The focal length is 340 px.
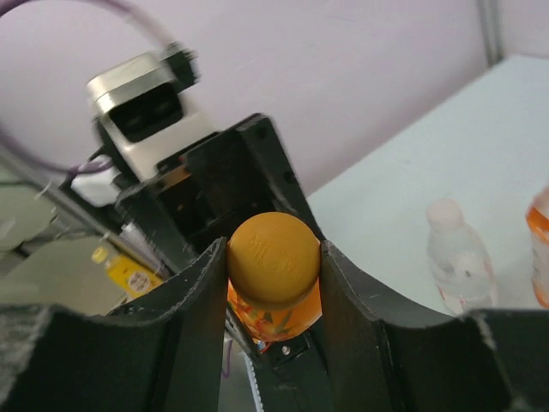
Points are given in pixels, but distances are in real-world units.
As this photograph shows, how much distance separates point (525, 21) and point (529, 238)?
1.735 feet

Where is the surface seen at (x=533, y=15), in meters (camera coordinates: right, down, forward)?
(0.535, -0.404, 0.699)

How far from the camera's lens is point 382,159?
0.780 metres

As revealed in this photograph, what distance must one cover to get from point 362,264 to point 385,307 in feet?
1.830

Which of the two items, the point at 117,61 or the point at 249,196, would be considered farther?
the point at 117,61

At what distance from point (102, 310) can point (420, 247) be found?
32.84 inches

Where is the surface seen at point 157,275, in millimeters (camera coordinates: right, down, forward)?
(-301, 166, 834)

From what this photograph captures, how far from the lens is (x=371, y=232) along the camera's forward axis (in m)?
0.652

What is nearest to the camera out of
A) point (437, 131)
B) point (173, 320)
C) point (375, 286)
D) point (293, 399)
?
point (173, 320)

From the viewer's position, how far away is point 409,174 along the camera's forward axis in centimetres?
70.1

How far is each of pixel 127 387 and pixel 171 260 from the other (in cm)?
15.1

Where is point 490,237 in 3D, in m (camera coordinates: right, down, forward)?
(0.331, 0.045, 0.519)

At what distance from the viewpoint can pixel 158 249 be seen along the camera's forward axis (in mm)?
193

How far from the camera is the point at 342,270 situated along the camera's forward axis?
10.3 cm

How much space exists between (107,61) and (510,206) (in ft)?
2.450

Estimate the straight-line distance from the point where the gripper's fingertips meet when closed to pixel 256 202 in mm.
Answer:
70

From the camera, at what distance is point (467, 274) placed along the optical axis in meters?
0.355

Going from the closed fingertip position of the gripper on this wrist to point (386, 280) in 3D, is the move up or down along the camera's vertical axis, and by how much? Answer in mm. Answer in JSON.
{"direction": "down", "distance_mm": 105}

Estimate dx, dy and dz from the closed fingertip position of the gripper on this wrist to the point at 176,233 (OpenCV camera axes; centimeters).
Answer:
(-5.9, -0.2, 4.8)

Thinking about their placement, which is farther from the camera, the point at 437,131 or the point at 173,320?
the point at 437,131

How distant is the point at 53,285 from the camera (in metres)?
0.777

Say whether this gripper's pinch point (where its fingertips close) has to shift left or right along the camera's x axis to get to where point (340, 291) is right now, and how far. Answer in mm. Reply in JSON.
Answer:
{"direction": "right", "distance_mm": 18}

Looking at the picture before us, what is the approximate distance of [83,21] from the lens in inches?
22.74

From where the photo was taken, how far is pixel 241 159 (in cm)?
21.2

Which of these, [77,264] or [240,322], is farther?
[77,264]

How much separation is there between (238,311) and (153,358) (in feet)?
0.357

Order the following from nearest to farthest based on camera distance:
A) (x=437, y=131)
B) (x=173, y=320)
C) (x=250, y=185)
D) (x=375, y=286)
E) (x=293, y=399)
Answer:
(x=173, y=320), (x=375, y=286), (x=250, y=185), (x=293, y=399), (x=437, y=131)
